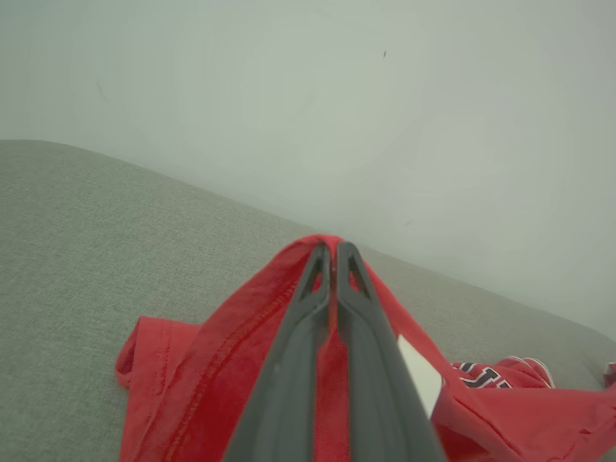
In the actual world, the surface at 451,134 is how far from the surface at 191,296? 473mm
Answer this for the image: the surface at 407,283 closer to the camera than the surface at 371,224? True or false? True
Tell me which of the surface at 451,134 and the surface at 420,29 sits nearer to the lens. The surface at 420,29
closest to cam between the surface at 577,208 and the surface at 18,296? The surface at 18,296
